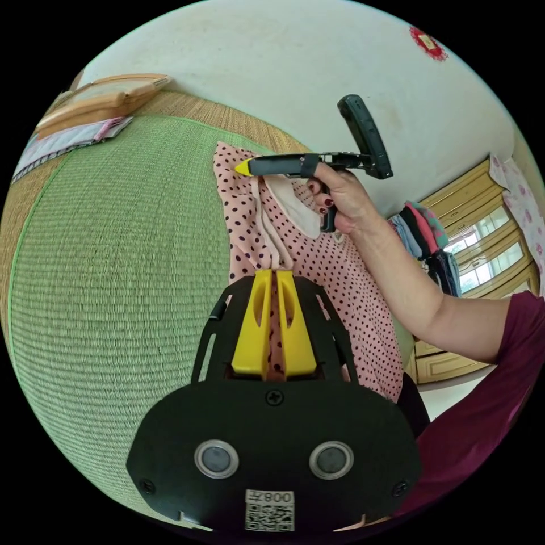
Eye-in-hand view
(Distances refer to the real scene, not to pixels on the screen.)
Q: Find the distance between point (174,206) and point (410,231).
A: 1495 mm
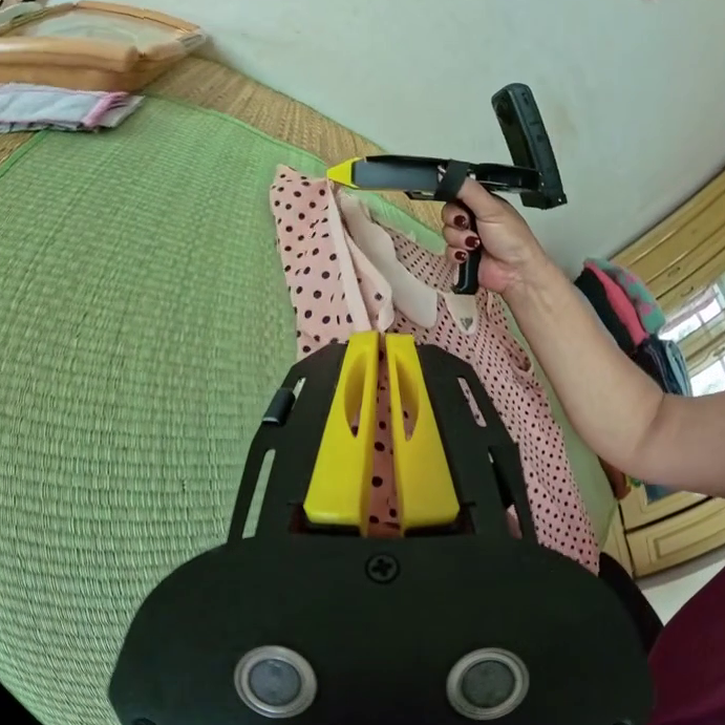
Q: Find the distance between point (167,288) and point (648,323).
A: 1573 mm
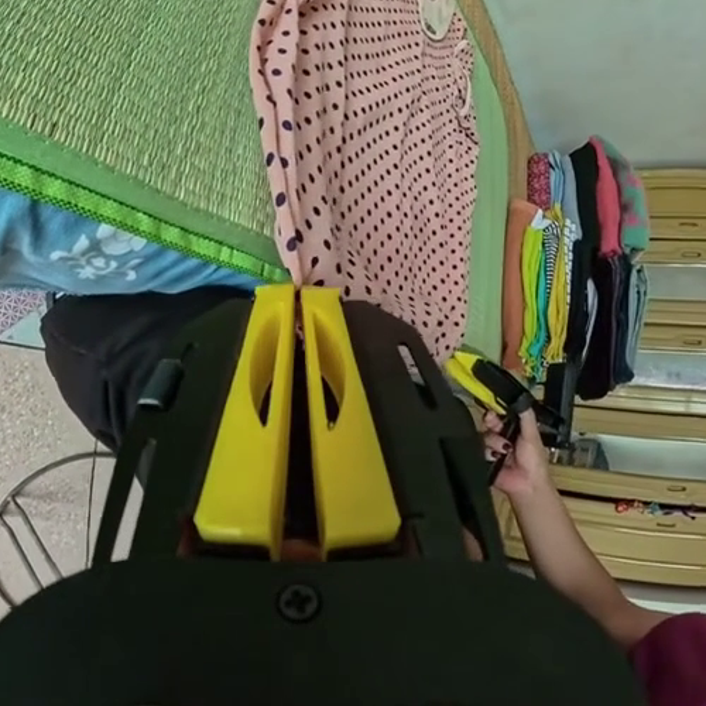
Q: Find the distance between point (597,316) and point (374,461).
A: 1459 mm
